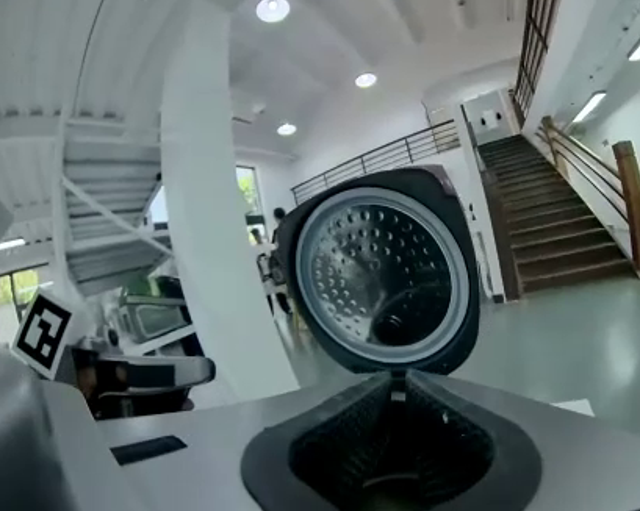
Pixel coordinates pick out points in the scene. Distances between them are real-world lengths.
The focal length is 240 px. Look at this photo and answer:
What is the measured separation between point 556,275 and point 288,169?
725.9 centimetres

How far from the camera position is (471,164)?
70.90 inches

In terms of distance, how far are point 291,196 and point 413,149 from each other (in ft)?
13.024

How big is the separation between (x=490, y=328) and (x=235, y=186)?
2.007 metres

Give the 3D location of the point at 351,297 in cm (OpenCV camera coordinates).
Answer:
(4.0, 5.7, 31.3)

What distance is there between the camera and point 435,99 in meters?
4.623

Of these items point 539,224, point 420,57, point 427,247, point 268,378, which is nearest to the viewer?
point 427,247

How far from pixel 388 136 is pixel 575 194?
4561 mm

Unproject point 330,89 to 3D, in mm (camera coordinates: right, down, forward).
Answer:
(43, -4462, 5756)

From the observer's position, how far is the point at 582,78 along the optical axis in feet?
4.316

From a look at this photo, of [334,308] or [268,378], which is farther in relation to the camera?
[268,378]

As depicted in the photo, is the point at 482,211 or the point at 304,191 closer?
the point at 482,211

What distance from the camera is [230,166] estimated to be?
1.003 meters

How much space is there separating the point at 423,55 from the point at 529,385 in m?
6.642

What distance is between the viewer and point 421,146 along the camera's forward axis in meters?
5.192

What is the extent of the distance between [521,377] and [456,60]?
646.7 cm

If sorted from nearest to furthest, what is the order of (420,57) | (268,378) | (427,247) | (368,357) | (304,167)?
(427,247), (368,357), (268,378), (420,57), (304,167)

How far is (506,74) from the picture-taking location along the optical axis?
3457mm

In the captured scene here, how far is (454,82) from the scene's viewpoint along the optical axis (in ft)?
13.884

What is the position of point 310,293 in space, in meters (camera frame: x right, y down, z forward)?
(-0.015, 0.054, 0.348)

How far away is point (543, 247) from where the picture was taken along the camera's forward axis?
1.808 m

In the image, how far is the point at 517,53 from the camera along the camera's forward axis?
301.3cm

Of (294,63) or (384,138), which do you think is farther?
(384,138)
